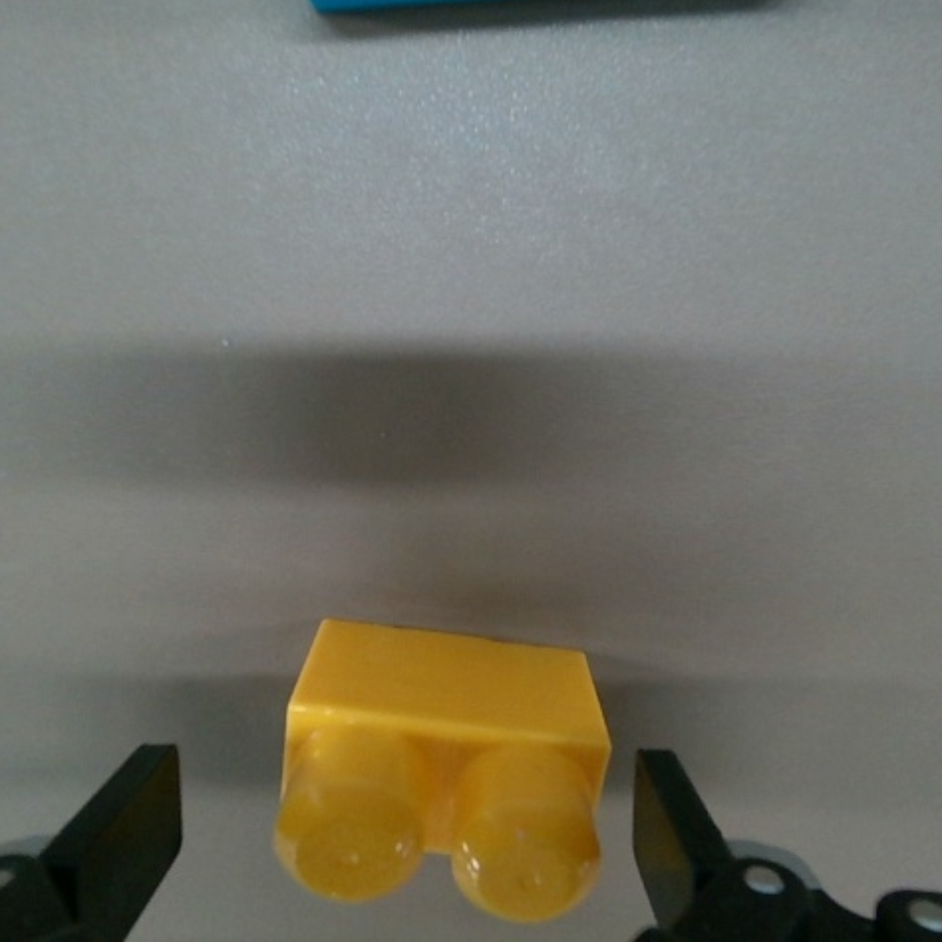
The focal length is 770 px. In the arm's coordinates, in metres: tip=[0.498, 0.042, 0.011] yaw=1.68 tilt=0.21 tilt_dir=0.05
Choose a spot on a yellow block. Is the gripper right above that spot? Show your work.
Yellow block: at (456, 744)
Going straight down, the gripper lands at: (410, 764)
Gap right in the image: about 0.011 m
Gap up in the image: about 0.015 m
Image right, in the arm's axes = (cos(yaw), sin(yaw)) = (cos(1.68), sin(1.68)) = (-0.109, 0.994)
Image up, in the arm's axes = (-sin(yaw), cos(yaw)) = (-0.994, -0.109)
Move = gap right * image right + gap up * image up = 0.011 * (-0.109, 0.994) + 0.015 * (-0.994, -0.109) = (-0.016, 0.009) m
Goal = tip + move = (0.498, 0.042) + (-0.016, 0.009) = (0.482, 0.051) m
Length of the move = sqrt((-0.016)^2 + 0.009^2) = 0.018 m
Lined up (within 0.02 m)? 0.018 < 0.02, so yes
